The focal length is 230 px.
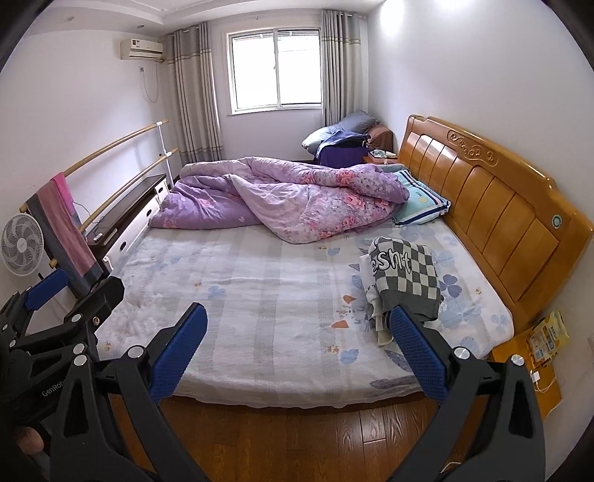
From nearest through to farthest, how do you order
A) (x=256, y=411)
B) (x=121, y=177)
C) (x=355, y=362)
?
(x=355, y=362)
(x=256, y=411)
(x=121, y=177)

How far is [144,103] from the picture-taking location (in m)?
2.190

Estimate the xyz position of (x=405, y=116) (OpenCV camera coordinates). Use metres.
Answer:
(1.121, -1.292, 1.891)

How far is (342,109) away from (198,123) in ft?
7.097

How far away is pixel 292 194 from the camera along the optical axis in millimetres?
1299

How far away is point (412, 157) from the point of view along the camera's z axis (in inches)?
64.17

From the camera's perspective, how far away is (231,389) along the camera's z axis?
0.634 metres

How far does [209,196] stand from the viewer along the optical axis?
4.745ft

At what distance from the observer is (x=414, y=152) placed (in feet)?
5.228

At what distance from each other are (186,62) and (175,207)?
2737 millimetres

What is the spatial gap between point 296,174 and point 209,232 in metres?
0.672

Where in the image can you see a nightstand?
(542, 375)

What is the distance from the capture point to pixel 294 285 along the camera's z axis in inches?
38.04

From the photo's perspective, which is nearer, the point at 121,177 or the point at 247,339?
the point at 247,339

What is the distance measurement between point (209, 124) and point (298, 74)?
59.84 inches

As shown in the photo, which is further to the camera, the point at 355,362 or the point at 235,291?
the point at 235,291

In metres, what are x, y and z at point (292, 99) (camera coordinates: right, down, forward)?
(-0.051, -2.165, 2.990)

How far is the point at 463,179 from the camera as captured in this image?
1062mm
